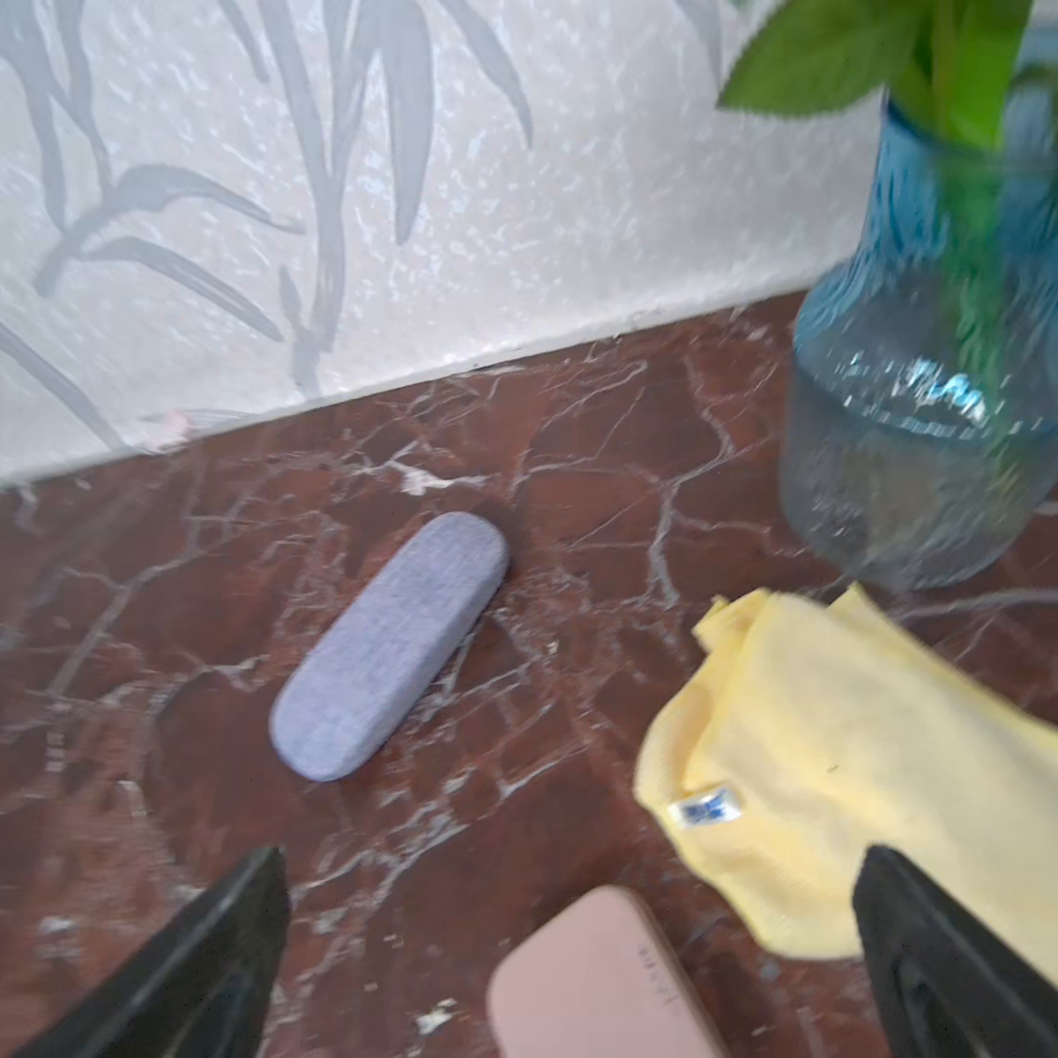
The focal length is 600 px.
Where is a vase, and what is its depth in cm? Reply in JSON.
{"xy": [961, 339], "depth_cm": 21.7}
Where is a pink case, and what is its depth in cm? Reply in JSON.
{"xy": [591, 994], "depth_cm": 22.6}
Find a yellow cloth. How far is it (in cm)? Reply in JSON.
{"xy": [855, 740], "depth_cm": 25.3}
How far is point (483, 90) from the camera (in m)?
0.375
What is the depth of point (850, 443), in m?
0.258
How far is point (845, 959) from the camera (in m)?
0.238
